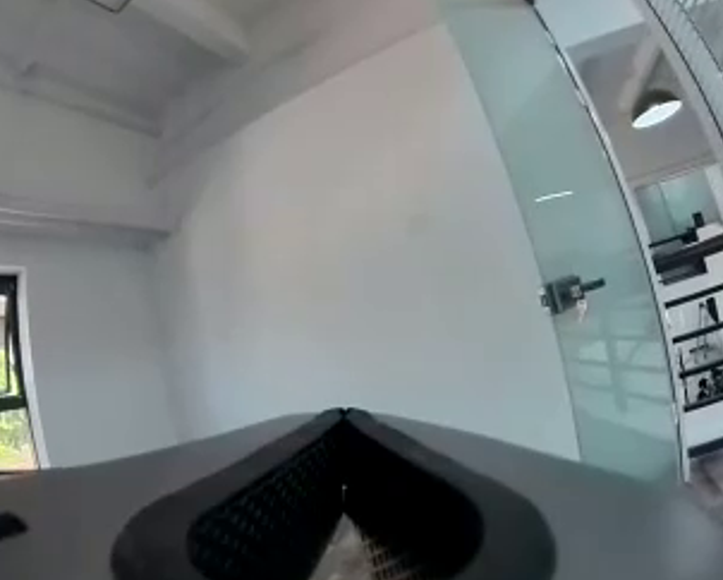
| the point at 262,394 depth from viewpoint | 2.22 m |
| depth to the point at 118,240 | 2.49 m |
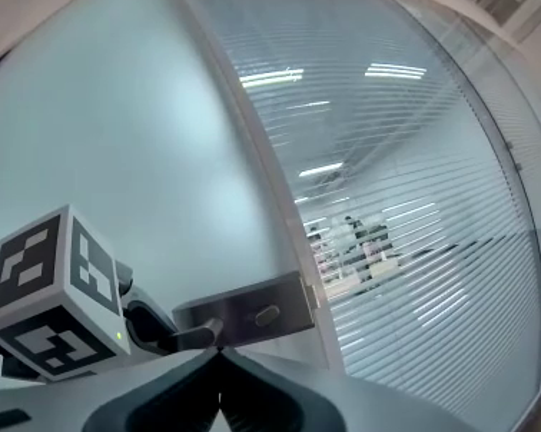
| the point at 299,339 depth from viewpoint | 0.39 m |
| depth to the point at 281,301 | 0.24 m |
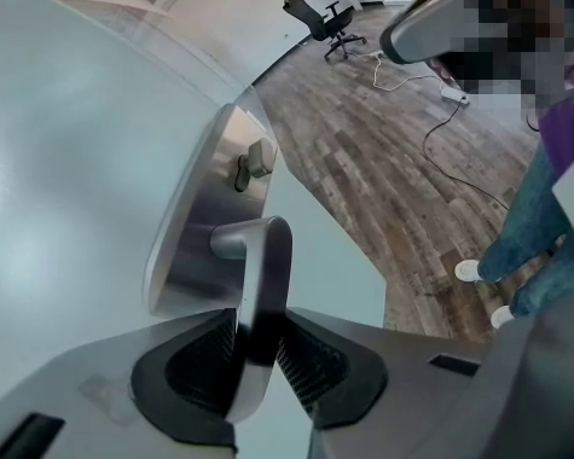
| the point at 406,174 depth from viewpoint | 1.05 m |
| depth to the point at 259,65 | 2.89 m |
